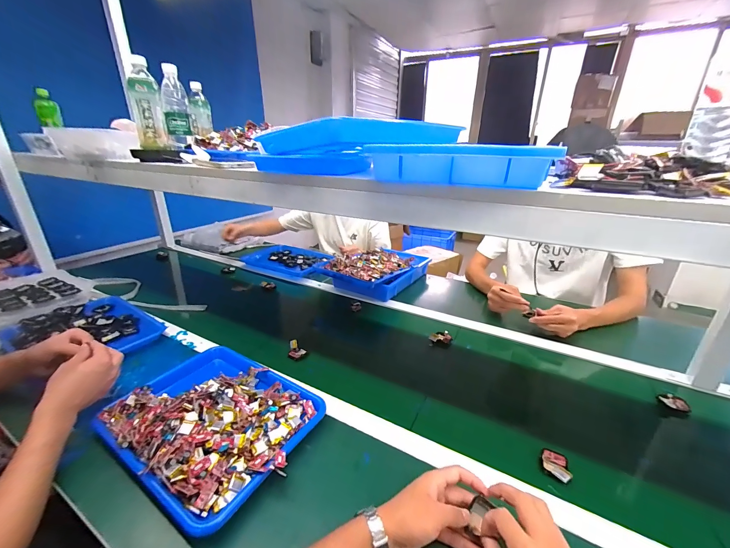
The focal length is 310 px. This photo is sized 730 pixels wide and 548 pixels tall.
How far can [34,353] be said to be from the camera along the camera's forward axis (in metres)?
0.550

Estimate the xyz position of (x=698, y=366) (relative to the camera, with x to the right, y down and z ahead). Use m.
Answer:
(0.679, 0.189, 0.624)

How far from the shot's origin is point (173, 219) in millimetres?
1432

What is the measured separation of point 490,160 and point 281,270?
94.0 centimetres

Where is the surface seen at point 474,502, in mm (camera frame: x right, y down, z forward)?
(136, 284, 381)

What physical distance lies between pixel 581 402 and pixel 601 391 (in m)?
0.072

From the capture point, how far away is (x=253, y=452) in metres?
0.456

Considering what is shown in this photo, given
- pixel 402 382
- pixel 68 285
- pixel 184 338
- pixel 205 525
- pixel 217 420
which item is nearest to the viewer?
pixel 205 525

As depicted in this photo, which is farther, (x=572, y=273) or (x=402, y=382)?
(x=402, y=382)

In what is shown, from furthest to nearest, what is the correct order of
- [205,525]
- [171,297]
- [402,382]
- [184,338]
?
[171,297]
[402,382]
[184,338]
[205,525]

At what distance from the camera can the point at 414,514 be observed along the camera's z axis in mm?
347

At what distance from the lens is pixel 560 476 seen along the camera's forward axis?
449mm

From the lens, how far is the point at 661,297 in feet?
6.992

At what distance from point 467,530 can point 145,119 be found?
94.3cm

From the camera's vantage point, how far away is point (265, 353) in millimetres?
931

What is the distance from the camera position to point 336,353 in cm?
120.3

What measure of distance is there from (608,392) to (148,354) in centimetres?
132.8

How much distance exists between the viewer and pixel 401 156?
0.361 metres

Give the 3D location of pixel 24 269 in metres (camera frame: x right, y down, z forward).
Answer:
(-1.141, -0.016, 1.027)

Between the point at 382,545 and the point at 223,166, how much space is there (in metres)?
0.595

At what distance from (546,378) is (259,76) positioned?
243.9cm

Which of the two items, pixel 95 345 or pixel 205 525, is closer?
pixel 205 525

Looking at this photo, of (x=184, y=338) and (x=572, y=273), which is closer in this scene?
(x=184, y=338)
